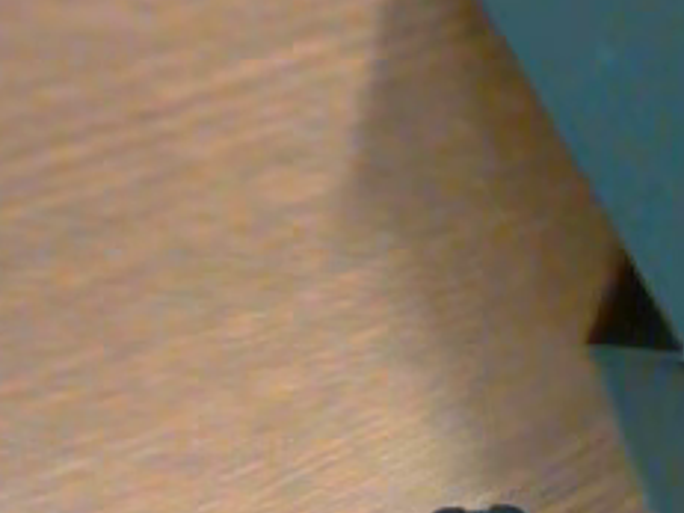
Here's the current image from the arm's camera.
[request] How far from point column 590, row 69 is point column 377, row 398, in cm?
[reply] 12.5 cm
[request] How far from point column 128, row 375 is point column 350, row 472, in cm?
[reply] 7.6 cm
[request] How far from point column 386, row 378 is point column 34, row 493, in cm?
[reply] 11.1 cm
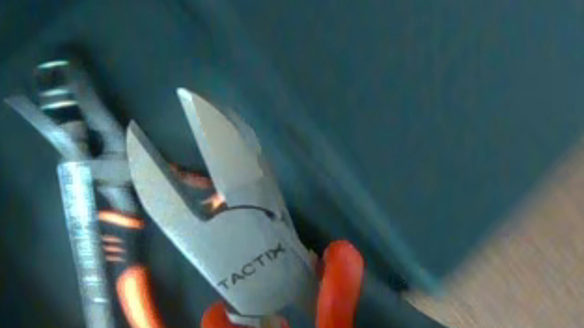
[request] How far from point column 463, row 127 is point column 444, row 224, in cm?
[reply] 4.2 cm
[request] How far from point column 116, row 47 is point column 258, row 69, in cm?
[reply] 11.3 cm
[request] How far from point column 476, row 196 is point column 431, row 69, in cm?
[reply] 5.3 cm
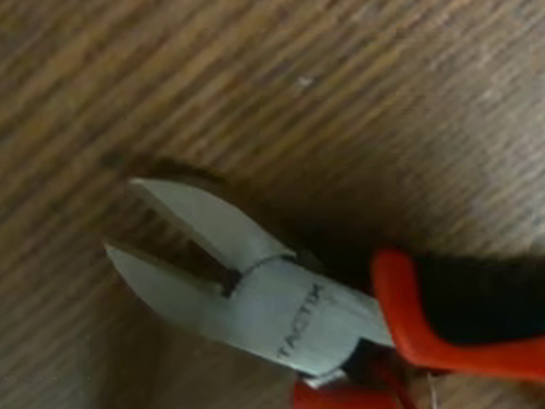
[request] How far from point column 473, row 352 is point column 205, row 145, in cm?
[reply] 4.0 cm
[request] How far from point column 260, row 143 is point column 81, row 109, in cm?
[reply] 2.1 cm
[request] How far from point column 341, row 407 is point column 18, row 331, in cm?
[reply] 4.3 cm
